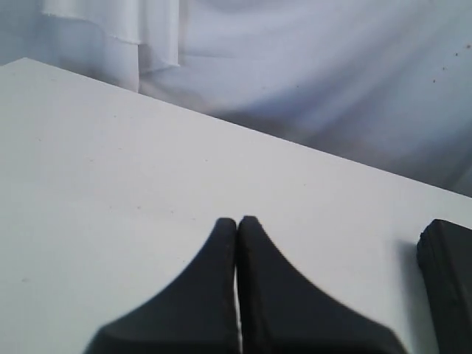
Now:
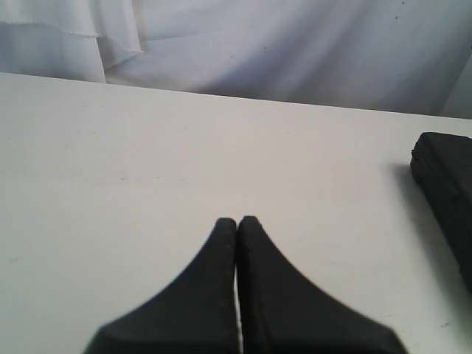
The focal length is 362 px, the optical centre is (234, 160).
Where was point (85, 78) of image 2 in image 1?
[119, 83]
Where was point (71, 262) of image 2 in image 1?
[75, 289]
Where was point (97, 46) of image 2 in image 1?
[137, 52]
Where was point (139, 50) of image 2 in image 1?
[176, 64]
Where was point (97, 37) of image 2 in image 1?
[139, 44]
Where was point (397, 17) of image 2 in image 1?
[433, 83]
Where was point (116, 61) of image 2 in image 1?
[152, 68]
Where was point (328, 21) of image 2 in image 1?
[365, 73]
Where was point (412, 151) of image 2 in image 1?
[421, 234]
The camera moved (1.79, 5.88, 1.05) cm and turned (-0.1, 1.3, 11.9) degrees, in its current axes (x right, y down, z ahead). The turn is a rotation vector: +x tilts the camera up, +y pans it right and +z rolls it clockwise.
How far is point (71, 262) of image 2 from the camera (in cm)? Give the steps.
Match in image 1: (75, 289)
Lens distortion: small
With the camera's turn undone = (75, 289) rotated by (0.1, -1.3, -11.9) degrees = (96, 321)
Parallax in y = 321 - 262 = 59 px
Pixels from centre = 321 - 160 = 161 px
Depth = (focal length · move down - pixels from centre · move ahead) / parallax = (362 · 5.88 - 161 · 1.05) / 59 = (2128.56 - 169.05) / 59 = 1959.51 / 59 = 33.2 cm
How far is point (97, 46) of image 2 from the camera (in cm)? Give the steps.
Match in image 1: (137, 52)
Lens distortion: small
With the camera's turn undone = (137, 52) rotated by (0.1, -1.3, -11.9) degrees = (108, 74)
Parallax in y = 74 - 46 = 28 px
Pixels from centre = 74 - 160 = -86 px
Depth = (focal length · move down - pixels from centre · move ahead) / parallax = (362 · 5.88 - (-86) · 1.05) / 28 = (2128.56 - (-90.3)) / 28 = 2218.86 / 28 = 79.2 cm
